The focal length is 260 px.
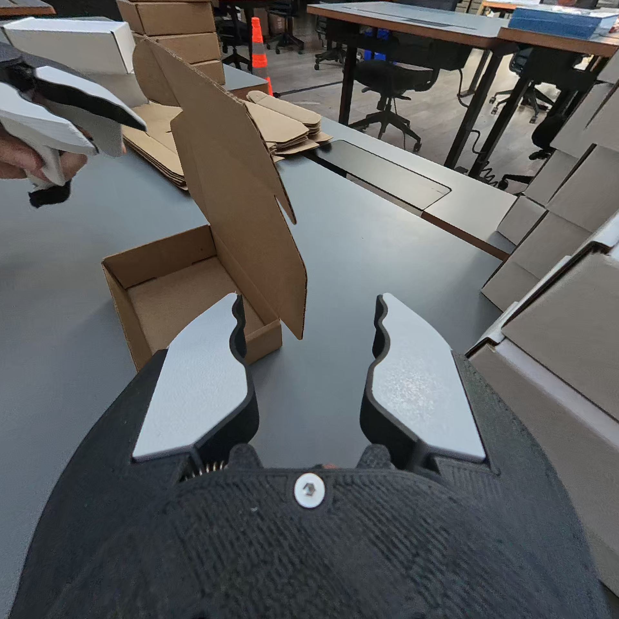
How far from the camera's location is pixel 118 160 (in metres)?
0.44

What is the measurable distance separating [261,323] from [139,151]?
408mm

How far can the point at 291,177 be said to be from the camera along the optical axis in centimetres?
43.3

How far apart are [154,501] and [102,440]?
0.03 meters

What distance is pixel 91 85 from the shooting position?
0.23 metres

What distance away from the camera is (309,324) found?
0.26 metres

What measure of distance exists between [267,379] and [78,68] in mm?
628

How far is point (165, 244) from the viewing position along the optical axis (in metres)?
0.26

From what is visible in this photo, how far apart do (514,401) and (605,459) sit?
3.4cm

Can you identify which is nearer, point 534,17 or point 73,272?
point 73,272

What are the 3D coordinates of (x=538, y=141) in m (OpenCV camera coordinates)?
(1.226, -0.899, 1.388)

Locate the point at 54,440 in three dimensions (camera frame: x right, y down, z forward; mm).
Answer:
(-183, 95, 187)

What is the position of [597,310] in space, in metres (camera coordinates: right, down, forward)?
(0.103, 0.001, 0.093)

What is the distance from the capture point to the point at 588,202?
0.597ft

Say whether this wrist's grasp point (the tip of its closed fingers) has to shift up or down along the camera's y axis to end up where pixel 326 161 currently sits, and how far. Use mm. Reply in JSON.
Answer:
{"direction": "up", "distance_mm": 263}

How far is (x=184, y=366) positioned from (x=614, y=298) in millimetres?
144

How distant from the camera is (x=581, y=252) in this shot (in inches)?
3.61

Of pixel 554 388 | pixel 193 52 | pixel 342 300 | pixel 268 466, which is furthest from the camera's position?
pixel 193 52

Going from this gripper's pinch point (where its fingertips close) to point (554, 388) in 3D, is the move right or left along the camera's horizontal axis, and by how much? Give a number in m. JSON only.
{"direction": "right", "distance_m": 0.106}

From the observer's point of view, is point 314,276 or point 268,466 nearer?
point 268,466

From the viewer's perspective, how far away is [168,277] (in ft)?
0.94

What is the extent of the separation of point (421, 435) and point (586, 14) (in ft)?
5.64

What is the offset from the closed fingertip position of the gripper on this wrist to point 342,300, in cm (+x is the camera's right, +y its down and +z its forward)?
(3.5, -0.1, 13.3)

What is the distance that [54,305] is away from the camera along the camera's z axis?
0.843 ft

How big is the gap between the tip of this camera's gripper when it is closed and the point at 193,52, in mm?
727

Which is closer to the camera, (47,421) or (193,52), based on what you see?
(47,421)

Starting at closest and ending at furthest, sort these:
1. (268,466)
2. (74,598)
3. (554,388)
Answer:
(74,598), (554,388), (268,466)
